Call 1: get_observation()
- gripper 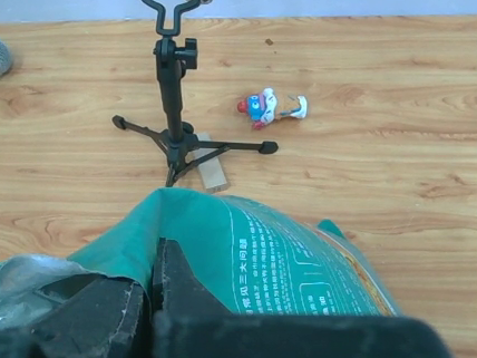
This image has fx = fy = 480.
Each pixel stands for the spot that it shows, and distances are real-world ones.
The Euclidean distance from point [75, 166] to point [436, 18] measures 52.4 cm.
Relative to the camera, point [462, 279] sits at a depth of 49.9 cm.
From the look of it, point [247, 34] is 67.2 cm from the camera.
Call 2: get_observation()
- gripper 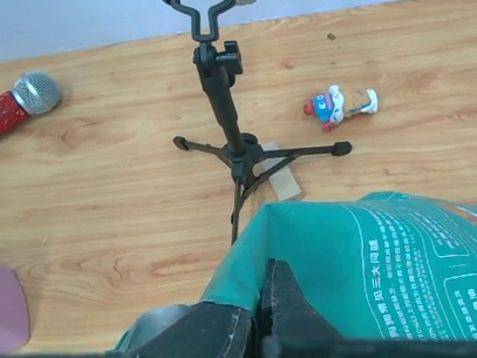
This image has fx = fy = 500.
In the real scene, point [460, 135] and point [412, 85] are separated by 8.7 cm, point to point.
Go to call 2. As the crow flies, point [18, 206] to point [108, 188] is 10.9 cm.
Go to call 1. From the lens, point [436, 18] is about 69.4 cm away.
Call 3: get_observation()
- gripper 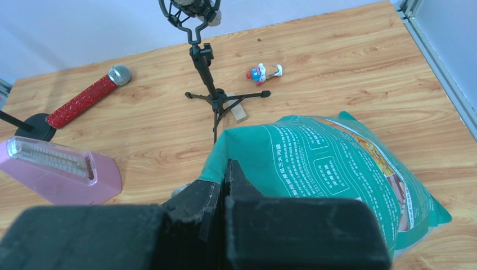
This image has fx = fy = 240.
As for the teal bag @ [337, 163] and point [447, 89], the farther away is point [447, 89].
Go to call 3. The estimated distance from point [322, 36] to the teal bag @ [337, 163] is 50.9 cm.
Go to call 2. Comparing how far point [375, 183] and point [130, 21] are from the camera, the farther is point [130, 21].
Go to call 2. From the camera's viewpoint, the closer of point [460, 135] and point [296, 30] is point [460, 135].
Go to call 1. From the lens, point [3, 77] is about 62.2 cm away.
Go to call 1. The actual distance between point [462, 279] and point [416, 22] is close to 36.5 cm.
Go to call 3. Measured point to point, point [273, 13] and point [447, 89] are 42.8 cm apart.
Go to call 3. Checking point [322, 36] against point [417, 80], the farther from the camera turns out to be point [322, 36].
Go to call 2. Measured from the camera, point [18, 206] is 60.0 cm away.
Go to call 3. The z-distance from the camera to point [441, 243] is 36.1 cm.
